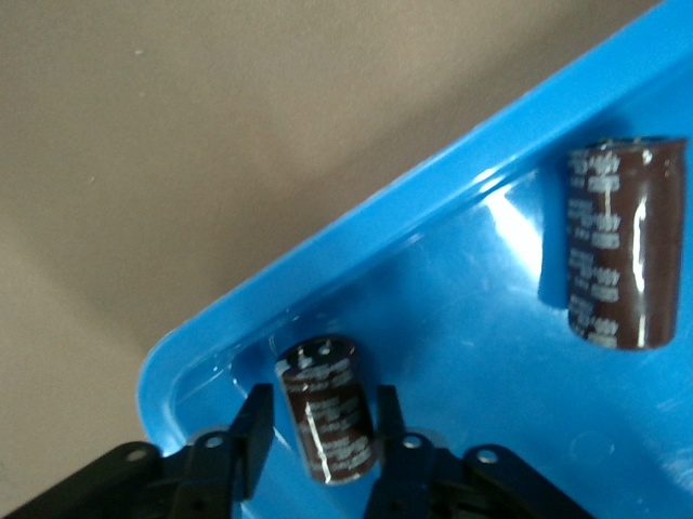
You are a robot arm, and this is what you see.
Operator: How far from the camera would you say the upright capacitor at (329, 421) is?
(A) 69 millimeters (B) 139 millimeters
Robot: B
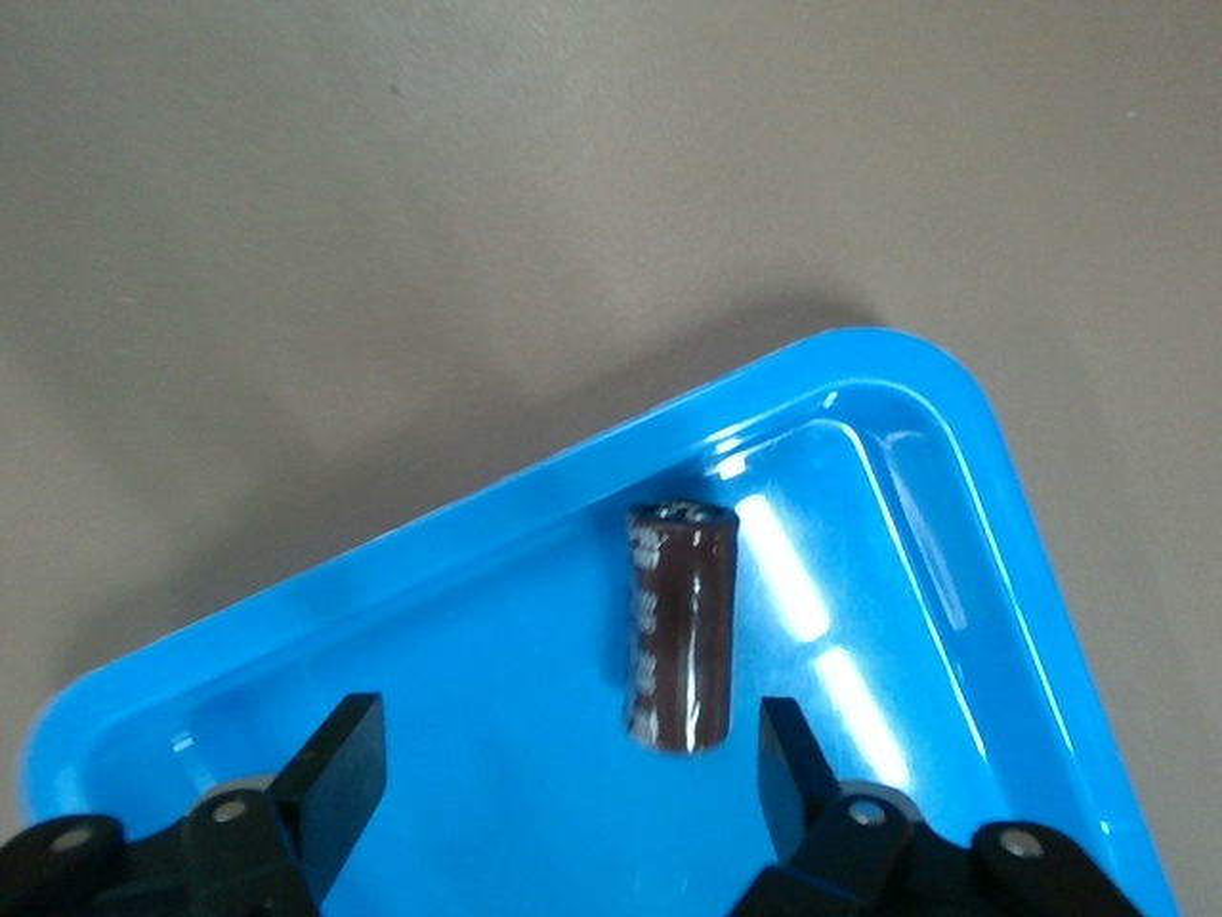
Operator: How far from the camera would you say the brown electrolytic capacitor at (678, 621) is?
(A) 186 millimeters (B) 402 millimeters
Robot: A
